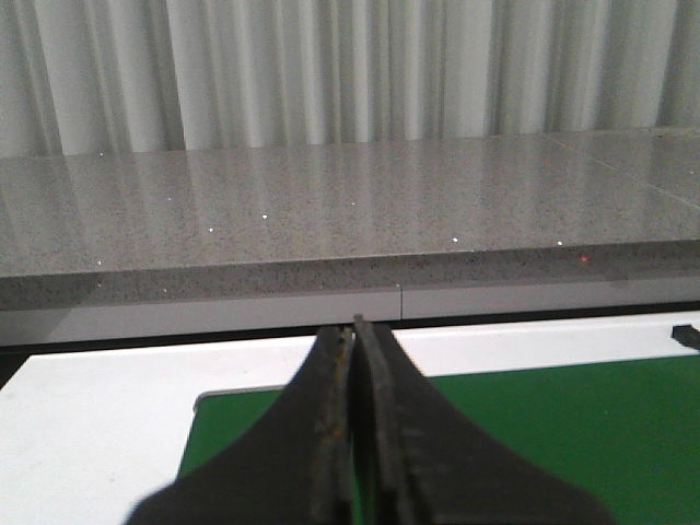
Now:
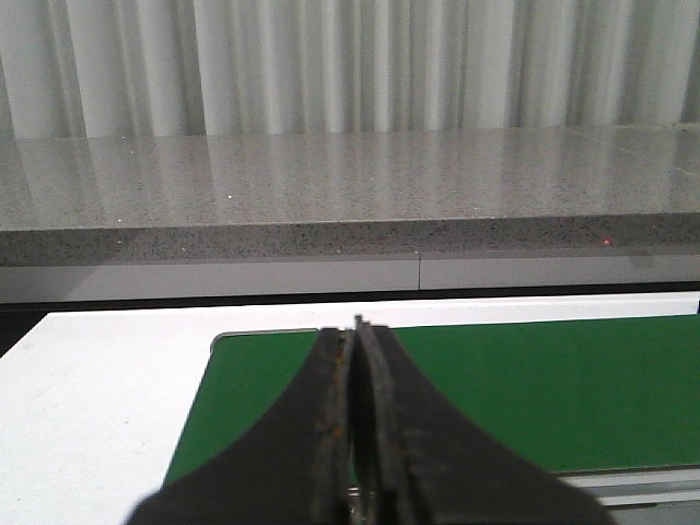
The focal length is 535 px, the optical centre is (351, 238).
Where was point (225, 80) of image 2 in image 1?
[203, 95]
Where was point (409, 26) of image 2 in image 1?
[387, 37]
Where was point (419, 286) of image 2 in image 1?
[401, 315]
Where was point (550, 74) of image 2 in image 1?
[528, 83]
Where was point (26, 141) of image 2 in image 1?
[3, 161]
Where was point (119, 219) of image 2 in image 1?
[99, 260]
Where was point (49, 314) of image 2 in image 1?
[31, 357]
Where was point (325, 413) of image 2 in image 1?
on the gripper
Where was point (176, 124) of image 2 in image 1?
[155, 140]
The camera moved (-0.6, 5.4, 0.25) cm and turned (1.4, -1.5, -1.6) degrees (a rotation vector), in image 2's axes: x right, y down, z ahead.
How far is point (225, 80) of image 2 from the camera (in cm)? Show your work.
Same point in image 1: (203, 95)
Lens distortion: small
Corrected for the turn = (203, 95) rotated by (-1.4, 1.5, 1.6) degrees = (223, 106)
Shift in y = 106 − 80 = 26 px
Pixels from centre = 106 − 238 = -132 px
Depth = (focal length × move down − pixels from centre × move ahead) / shift = (535 × 5.4 − (-132) × 0.25) / 26 = (2889 − (-33)) / 26 = 2922 / 26 = 112.4 cm
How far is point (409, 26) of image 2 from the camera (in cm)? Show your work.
Same point in image 1: (387, 37)
Lens distortion: small
Corrected for the turn = (387, 37) rotated by (-1.4, 1.5, 1.6) degrees = (406, 53)
Shift in y = 53 − 26 = 27 px
Pixels from centre = 53 − 238 = -185 px
Depth = (focal length × move down − pixels from centre × move ahead) / shift = (535 × 5.4 − (-185) × 0.25) / 27 = (2889 − (-46.25)) / 27 = 2935.25 / 27 = 108.7 cm
